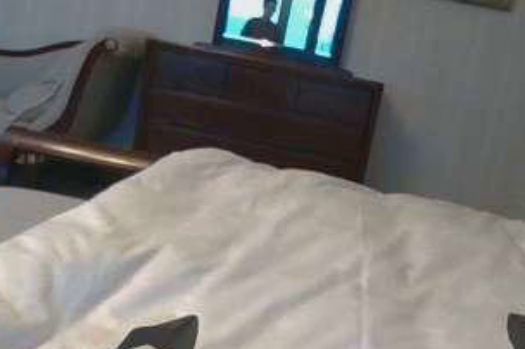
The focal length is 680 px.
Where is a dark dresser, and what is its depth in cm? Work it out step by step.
Pixel: (273, 111)
Opposite edges: (142, 95), (373, 125)
Span in pixels = √((373 - 142)² + (125 - 95)²) = 233 px
Actual span ≈ 113.6 cm
Distance from the camera = focal length · actual span / span in pixels = 680 · 113.6 / 233 = 331.5 cm
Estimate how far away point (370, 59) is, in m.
3.738
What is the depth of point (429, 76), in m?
3.741
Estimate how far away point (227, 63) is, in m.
3.294
